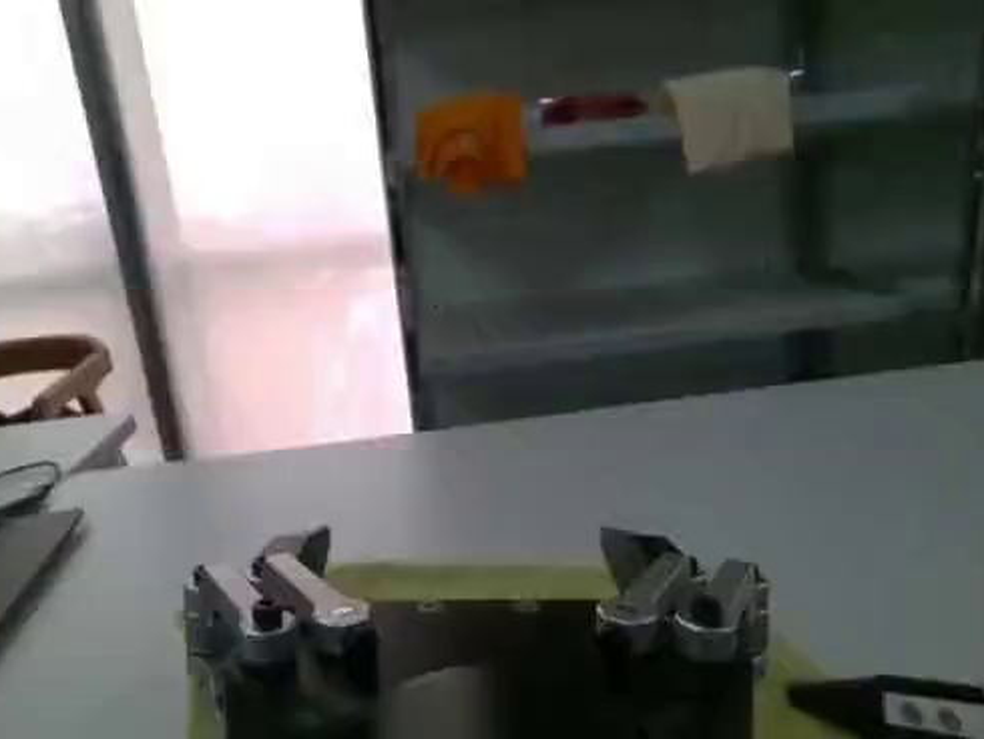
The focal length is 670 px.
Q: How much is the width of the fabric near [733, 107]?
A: 7.5 inches
